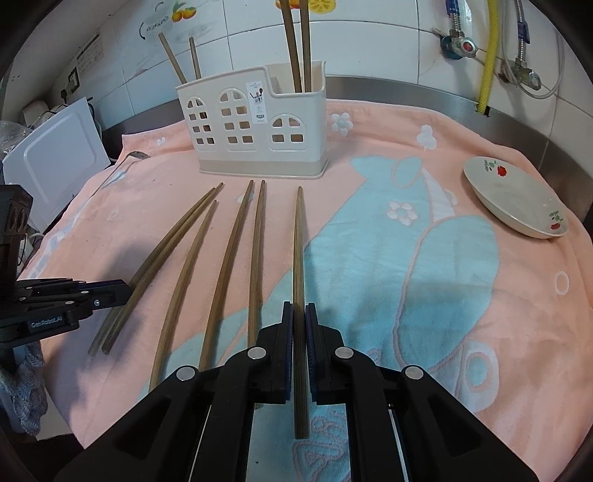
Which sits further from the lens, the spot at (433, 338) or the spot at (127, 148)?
The spot at (127, 148), by depth.
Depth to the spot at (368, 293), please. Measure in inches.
That's 6.1 in.
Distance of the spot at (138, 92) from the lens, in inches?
Estimated at 14.3 in.
